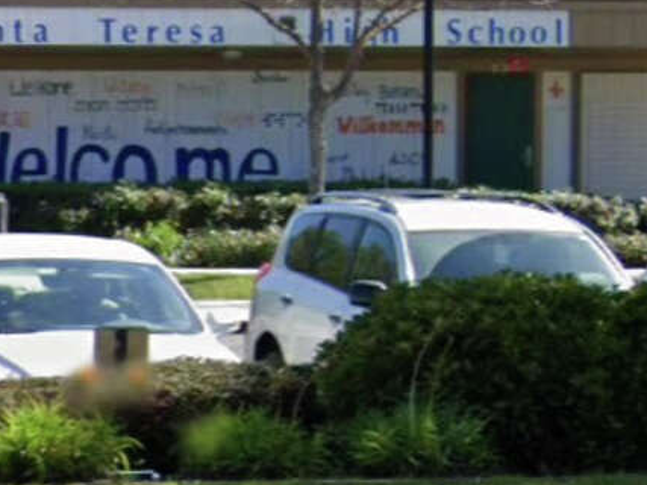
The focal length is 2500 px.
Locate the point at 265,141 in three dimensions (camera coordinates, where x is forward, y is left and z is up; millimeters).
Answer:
(35605, 818, 1433)

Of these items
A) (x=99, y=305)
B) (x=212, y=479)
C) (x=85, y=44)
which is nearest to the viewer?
(x=212, y=479)

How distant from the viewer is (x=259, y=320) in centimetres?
1728

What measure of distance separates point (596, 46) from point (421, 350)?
24.5 metres

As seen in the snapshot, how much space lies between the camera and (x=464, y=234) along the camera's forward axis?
667 inches

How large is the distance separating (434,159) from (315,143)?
15.0 feet

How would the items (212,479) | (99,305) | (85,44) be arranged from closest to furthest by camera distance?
1. (212,479)
2. (99,305)
3. (85,44)

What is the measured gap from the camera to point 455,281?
40.4ft

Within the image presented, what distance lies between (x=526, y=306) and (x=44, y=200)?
21.6 meters

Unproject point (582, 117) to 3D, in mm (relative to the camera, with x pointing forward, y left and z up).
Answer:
(36979, -3787, 1833)

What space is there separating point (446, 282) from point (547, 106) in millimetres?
24727

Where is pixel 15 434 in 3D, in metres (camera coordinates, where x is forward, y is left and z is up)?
(10.68, 1.32, -0.82)

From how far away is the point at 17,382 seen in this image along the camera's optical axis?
38.2 feet

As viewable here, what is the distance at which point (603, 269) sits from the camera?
16.8 meters

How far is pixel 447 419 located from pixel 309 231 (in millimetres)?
6476

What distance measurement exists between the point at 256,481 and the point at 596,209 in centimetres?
2247

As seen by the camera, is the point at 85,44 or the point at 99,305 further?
the point at 85,44

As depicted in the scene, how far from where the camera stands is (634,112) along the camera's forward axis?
37.3 m

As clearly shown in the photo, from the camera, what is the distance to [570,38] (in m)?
35.6

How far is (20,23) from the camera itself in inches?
1321

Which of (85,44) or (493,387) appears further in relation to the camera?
(85,44)

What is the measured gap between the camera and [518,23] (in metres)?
35.2
